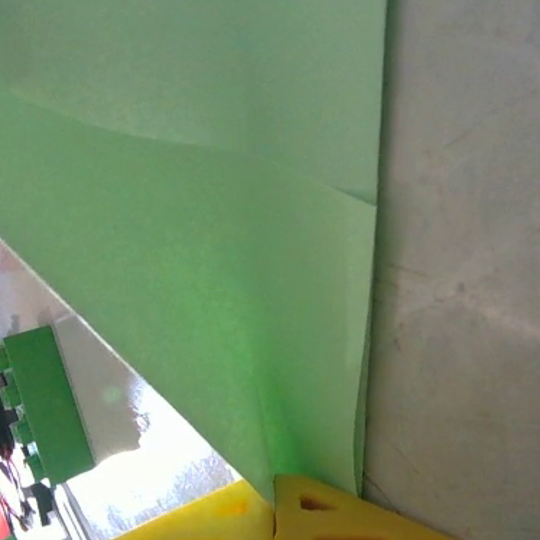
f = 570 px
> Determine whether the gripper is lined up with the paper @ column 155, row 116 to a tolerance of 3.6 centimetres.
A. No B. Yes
A
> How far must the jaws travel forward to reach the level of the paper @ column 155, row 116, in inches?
0.4 inches
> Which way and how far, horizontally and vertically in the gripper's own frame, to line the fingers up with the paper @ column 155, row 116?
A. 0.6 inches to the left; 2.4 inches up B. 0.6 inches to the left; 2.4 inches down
A
